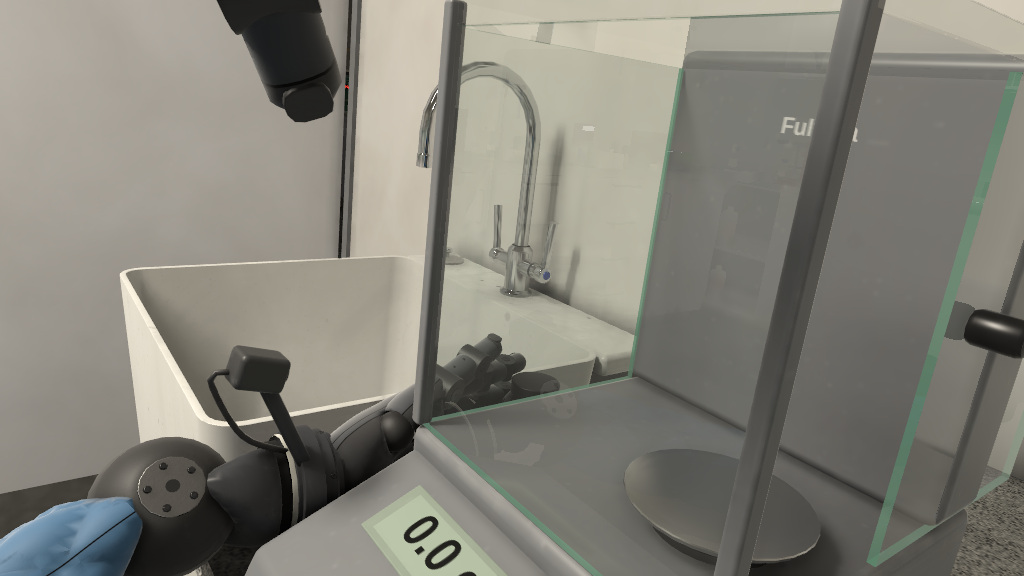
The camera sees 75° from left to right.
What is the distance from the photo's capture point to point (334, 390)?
1.27m

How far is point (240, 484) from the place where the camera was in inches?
13.51

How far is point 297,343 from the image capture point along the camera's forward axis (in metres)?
1.20

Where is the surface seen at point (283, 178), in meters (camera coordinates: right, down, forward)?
(-0.572, -0.274, 1.681)

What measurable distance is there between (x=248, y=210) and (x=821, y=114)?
1651 millimetres

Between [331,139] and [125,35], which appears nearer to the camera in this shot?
[125,35]

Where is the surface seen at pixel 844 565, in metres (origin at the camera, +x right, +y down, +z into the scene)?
(0.147, 0.123, 0.298)

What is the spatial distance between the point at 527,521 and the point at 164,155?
1.50m

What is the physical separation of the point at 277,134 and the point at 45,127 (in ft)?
1.54

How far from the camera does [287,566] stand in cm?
32.5

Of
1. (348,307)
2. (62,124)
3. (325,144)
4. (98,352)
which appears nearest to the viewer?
(348,307)

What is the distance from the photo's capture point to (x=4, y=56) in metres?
1.30

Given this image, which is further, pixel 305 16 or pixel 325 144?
pixel 325 144

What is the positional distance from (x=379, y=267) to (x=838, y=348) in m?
1.00

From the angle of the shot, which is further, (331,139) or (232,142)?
(331,139)

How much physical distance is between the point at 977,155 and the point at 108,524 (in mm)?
428

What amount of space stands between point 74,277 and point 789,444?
1.56 meters

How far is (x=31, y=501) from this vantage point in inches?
60.87

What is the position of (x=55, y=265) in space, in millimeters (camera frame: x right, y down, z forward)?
(-982, -48, 1446)

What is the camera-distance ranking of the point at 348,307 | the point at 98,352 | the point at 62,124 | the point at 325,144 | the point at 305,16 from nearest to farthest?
the point at 305,16 → the point at 348,307 → the point at 62,124 → the point at 98,352 → the point at 325,144

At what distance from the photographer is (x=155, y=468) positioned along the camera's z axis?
1.083 feet

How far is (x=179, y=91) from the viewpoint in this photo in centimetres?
149.3

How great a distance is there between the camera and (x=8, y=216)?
4.507ft
